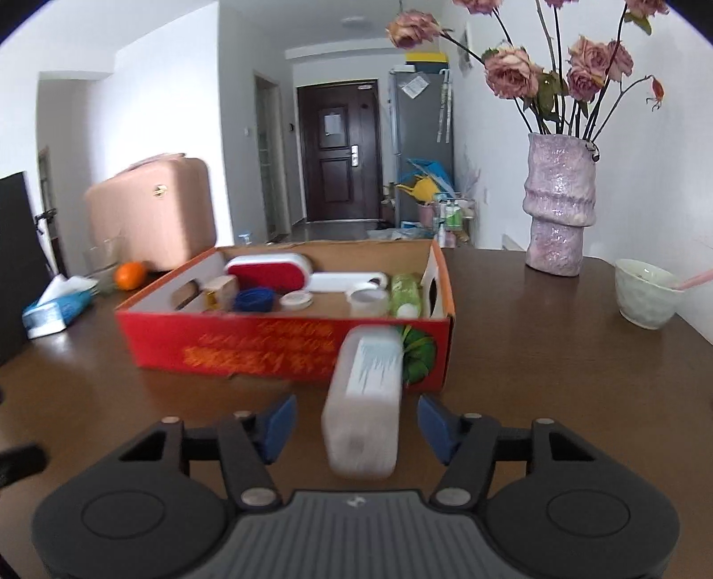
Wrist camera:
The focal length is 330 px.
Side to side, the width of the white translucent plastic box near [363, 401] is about 39 millimetres.
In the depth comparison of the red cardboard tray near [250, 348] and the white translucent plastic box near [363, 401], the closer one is the white translucent plastic box.
